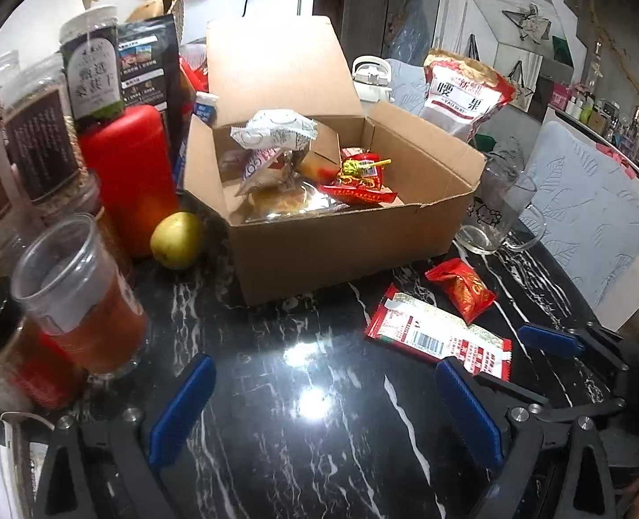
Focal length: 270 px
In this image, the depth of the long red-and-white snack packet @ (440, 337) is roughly 8.2 inches.
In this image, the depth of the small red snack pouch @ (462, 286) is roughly 9.0 inches.
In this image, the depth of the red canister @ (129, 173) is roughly 7.8 inches.
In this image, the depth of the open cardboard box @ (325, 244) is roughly 8.1 inches.
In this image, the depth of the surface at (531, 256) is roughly 12.5 inches.
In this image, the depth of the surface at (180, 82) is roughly 10.9 inches.
